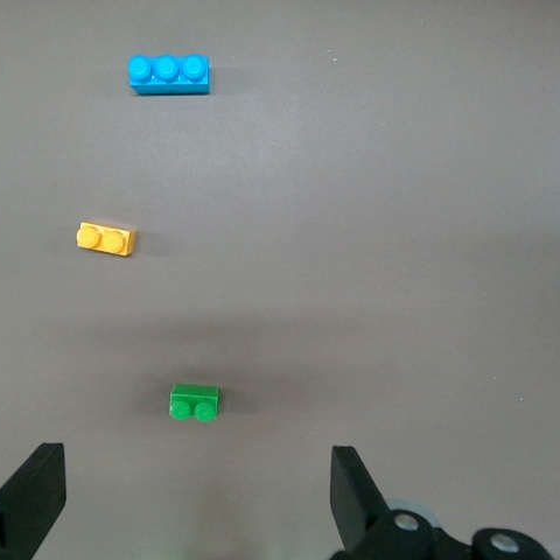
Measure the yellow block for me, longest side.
Roughly 2.8 inches
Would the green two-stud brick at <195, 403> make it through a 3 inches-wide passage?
Yep
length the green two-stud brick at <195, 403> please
Roughly 2.5 inches
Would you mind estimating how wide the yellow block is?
Roughly 1.4 inches
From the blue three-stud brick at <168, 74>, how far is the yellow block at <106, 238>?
Roughly 8.2 inches
